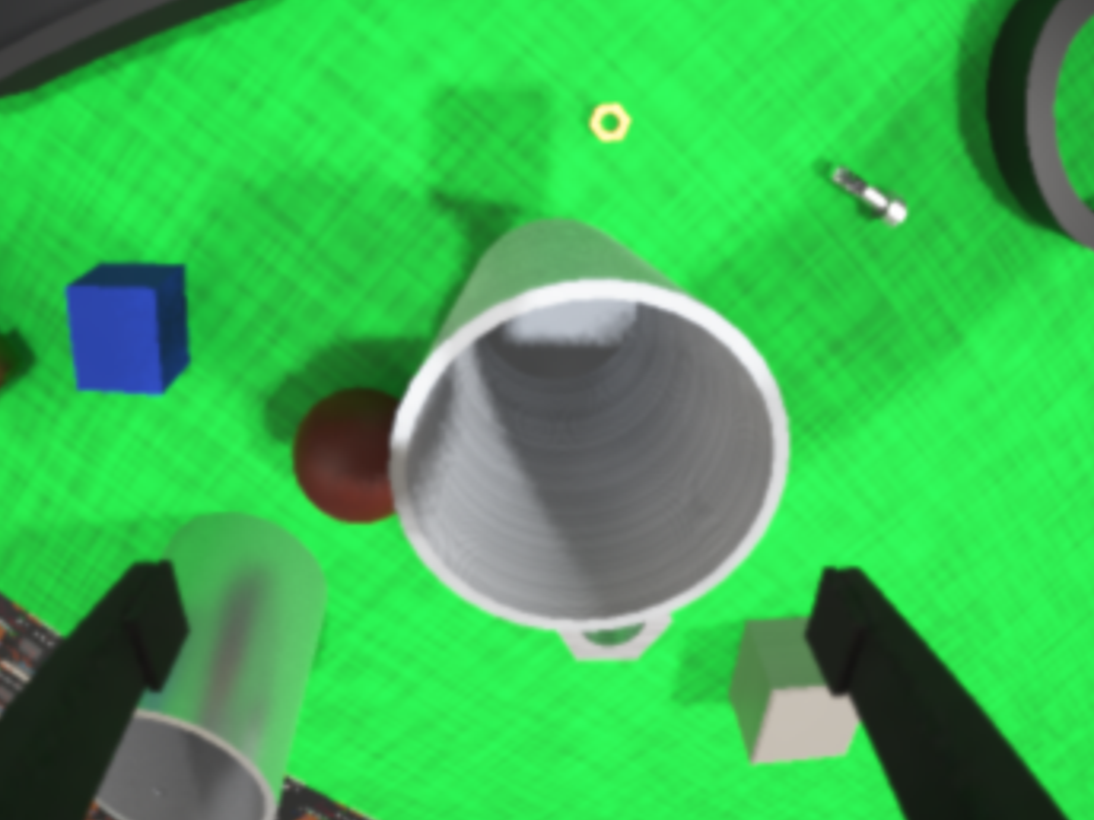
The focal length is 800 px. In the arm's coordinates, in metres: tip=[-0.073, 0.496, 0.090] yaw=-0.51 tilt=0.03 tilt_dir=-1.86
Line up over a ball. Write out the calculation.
Ball: pixel (348, 456)
Where the gripper would land: (496, 313)
Offset right in the picture ~ -0.042 m
Offset up in the picture ~ -0.030 m
Picture right, in the arm's axes = (cos(yaw), sin(yaw)) = (cos(-0.51), sin(-0.51)) = (0.873, -0.488)
Picture up, in the arm's axes = (-sin(yaw), cos(yaw)) = (0.488, 0.873)
Move = offset right * picture right + offset up * picture up = -0.042 * (0.873, -0.488) + (-0.030) * (0.488, 0.873) = (-0.051, -0.006) m
Target = tip + move = (-0.073, 0.496) + (-0.051, -0.006) = (-0.124, 0.490) m
Length of the move = sqrt((-0.051)**2 + (-0.006)**2) = 0.051 m
Already lined up (within 0.02 m)? 0.051 >= 0.02, so no
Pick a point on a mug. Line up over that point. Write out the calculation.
Mug: pixel (224, 688)
Where the gripper would land: (496, 313)
Offset right in the picture ~ -0.078 m
Offset up in the picture ~ -0.082 m
Picture right, in the arm's axes = (cos(yaw), sin(yaw)) = (cos(-0.51), sin(-0.51)) = (0.873, -0.488)
Picture up, in the arm's axes = (-sin(yaw), cos(yaw)) = (0.488, 0.873)
Move = offset right * picture right + offset up * picture up = -0.078 * (0.873, -0.488) + (-0.082) * (0.488, 0.873) = (-0.108, -0.034) m
Target = tip + move = (-0.073, 0.496) + (-0.108, -0.034) = (-0.181, 0.462) m
Length of the move = sqrt((-0.108)**2 + (-0.034)**2) = 0.113 m
Already lined up (within 0.02 m)? 0.113 >= 0.02, so no
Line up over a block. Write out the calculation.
Block: pixel (128, 328)
Where the gripper would land: (496, 313)
Offset right in the picture ~ -0.109 m
Offset up in the picture ~ 0.005 m
Picture right, in the arm's axes = (cos(yaw), sin(yaw)) = (cos(-0.51), sin(-0.51)) = (0.873, -0.488)
Picture up, in the arm's axes = (-sin(yaw), cos(yaw)) = (0.488, 0.873)
Move = offset right * picture right + offset up * picture up = -0.109 * (0.873, -0.488) + 0.005 * (0.488, 0.873) = (-0.093, 0.058) m
Target = tip + move = (-0.073, 0.496) + (-0.093, 0.058) = (-0.166, 0.554) m
Length of the move = sqrt((-0.093)**2 + 0.058**2) = 0.110 m
Already lined up (within 0.02 m)? 0.110 >= 0.02, so no
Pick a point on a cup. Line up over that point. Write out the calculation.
Cup: pixel (586, 437)
Where the gripper would land: (496, 313)
Offset right in the picture ~ 0.026 m
Offset up in the picture ~ -0.026 m
Picture right, in the arm's axes = (cos(yaw), sin(yaw)) = (cos(-0.51), sin(-0.51)) = (0.873, -0.488)
Picture up, in the arm's axes = (-sin(yaw), cos(yaw)) = (0.488, 0.873)
Move = offset right * picture right + offset up * picture up = 0.026 * (0.873, -0.488) + (-0.026) * (0.488, 0.873) = (0.010, -0.035) m
Target = tip + move = (-0.073, 0.496) + (0.010, -0.035) = (-0.063, 0.461) m
Length of the move = sqrt(0.010**2 + (-0.035)**2) = 0.036 m
Already lined up (within 0.02 m)? 0.036 >= 0.02, so no
